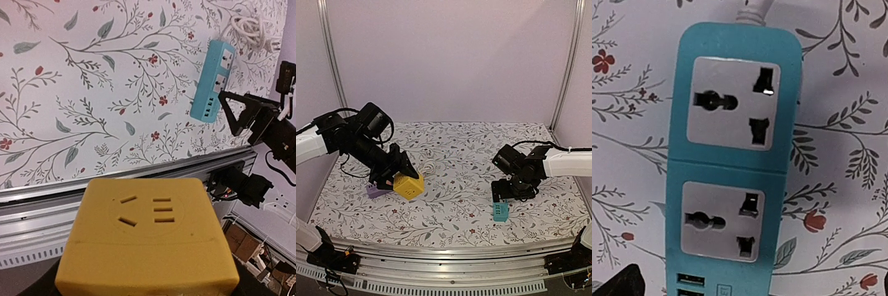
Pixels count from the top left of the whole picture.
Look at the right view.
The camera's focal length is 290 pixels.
the blue power strip at (731, 179) left or right of hand = left
Image up/down needed from the tool axis for the blue power strip at (731, 179) = up
gripper approach distance the blue power strip at (731, 179) (centimeters) = 3
